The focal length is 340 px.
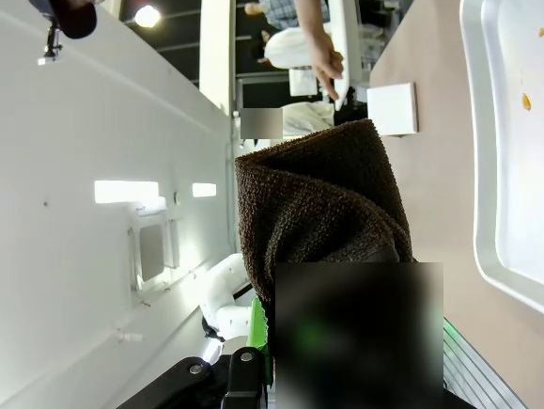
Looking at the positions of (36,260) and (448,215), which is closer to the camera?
(448,215)

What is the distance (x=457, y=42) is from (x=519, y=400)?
1.572 ft

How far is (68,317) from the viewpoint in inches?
74.03

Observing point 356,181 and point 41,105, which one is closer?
point 356,181

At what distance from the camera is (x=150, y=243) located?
309.1cm

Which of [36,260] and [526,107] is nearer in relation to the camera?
[526,107]

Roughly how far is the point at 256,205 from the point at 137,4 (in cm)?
538.5

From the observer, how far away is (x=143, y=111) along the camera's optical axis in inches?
119.67

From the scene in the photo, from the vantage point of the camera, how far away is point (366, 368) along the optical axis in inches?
3.11

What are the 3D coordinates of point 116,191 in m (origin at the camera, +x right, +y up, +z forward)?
(-1.265, 0.113, 2.583)

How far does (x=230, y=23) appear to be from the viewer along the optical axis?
4.631m

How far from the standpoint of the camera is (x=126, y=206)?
272.0cm

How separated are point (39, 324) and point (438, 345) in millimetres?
2200

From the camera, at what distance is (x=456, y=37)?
418mm

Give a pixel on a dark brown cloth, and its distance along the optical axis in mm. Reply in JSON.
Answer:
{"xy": [318, 197], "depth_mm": 114}

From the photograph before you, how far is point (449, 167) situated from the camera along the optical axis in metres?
0.503

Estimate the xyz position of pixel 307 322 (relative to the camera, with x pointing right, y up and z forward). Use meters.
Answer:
(0.009, -0.031, 0.087)

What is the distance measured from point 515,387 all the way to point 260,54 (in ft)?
14.691
